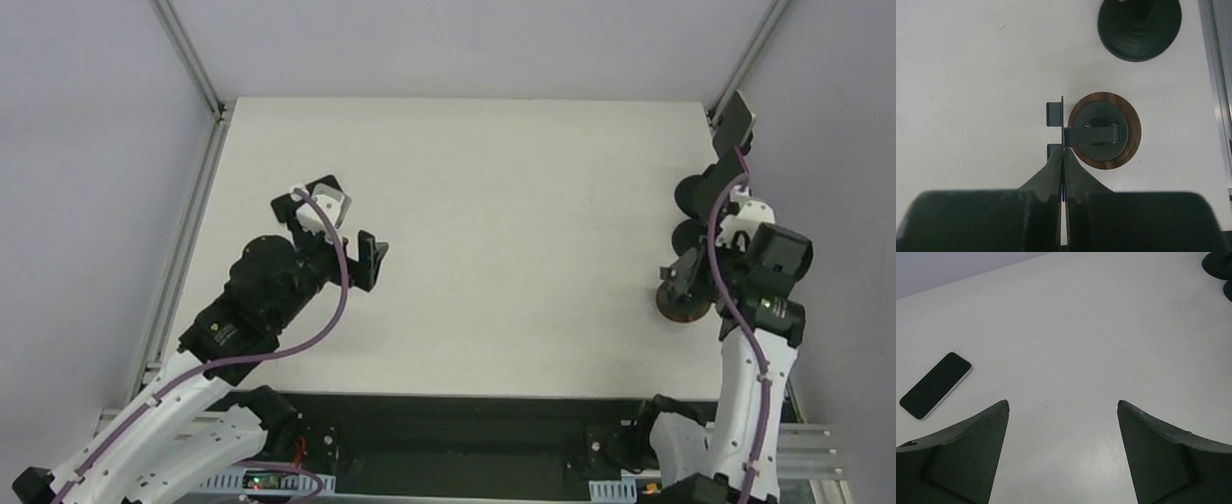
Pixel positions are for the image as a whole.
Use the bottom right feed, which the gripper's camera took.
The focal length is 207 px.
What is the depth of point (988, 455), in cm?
11.0
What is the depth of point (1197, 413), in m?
0.405
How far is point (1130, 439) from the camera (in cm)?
12.2
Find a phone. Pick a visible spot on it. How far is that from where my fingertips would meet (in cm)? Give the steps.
Where the fingertips would meet: pixel (1062, 404), depth ≈ 14.9 cm
Phone: pixel (935, 385), depth ≈ 41.8 cm
Forward = object depth − fingertip depth = 41.8 − 14.9 = 26.9 cm
Right of the fingertips ≈ -26.4 cm
Down from the fingertips ≈ -0.9 cm
Straight-line distance = √(forward² + right² + down²) = √(26.9² + (-26.4)² + (-0.9)²) = 37.7 cm
